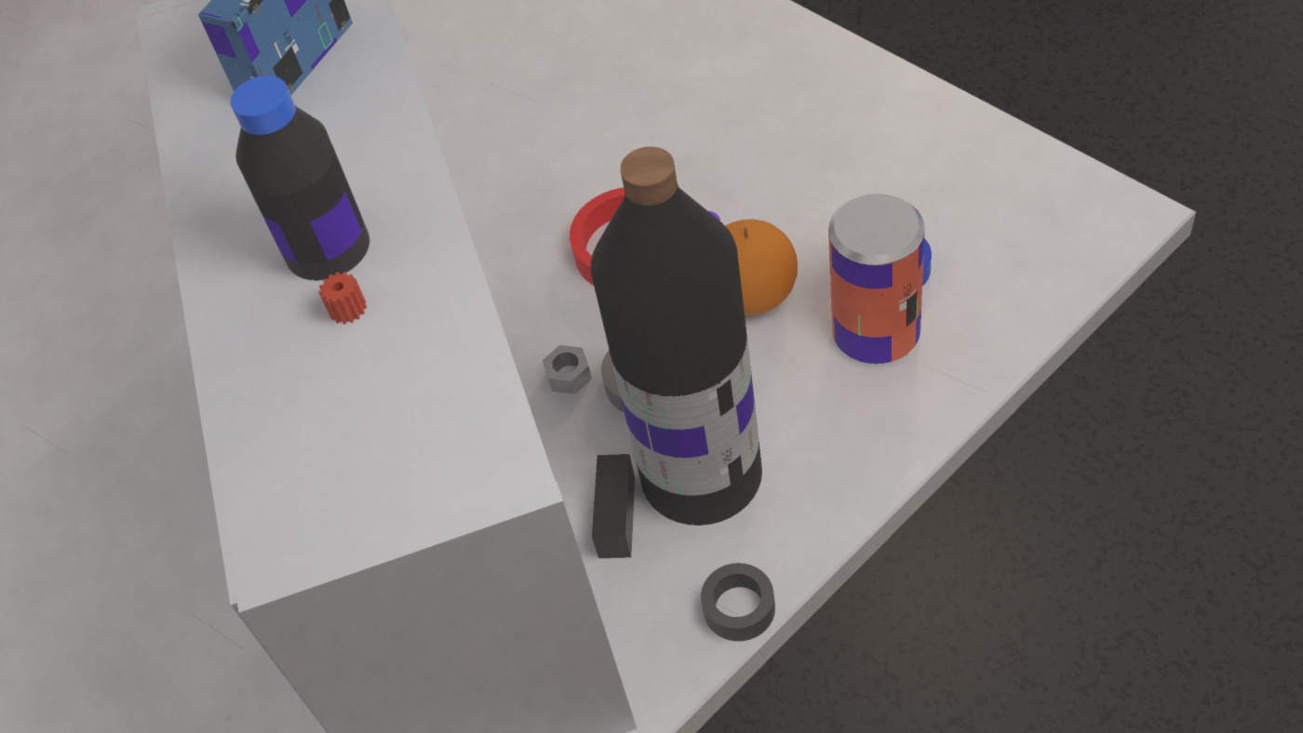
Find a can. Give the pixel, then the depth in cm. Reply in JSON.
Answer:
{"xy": [876, 277], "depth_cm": 99.4}

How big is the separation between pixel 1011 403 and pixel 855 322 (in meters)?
0.131

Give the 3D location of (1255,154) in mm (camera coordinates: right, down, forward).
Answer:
(915, -321, 2189)

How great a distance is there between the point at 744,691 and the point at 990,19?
1.280 metres

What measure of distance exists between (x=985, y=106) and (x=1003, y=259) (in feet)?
0.566

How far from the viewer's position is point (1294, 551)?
1.790 meters

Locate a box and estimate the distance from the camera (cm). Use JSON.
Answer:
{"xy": [273, 36], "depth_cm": 88.5}

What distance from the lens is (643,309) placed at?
0.829 metres

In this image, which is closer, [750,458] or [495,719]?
[495,719]

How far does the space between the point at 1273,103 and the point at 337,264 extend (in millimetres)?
1871

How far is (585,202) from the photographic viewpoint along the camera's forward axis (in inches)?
47.88

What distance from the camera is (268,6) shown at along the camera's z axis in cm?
87.3

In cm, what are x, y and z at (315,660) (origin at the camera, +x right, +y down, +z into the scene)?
(-17.4, 15.2, 74.6)

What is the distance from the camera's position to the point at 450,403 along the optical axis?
2.472 ft

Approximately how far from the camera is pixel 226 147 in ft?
2.939

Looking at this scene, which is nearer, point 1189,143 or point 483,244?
point 483,244

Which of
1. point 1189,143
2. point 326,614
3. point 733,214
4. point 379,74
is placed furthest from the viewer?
point 1189,143

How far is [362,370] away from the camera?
0.774 meters

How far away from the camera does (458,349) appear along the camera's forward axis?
2.542 ft
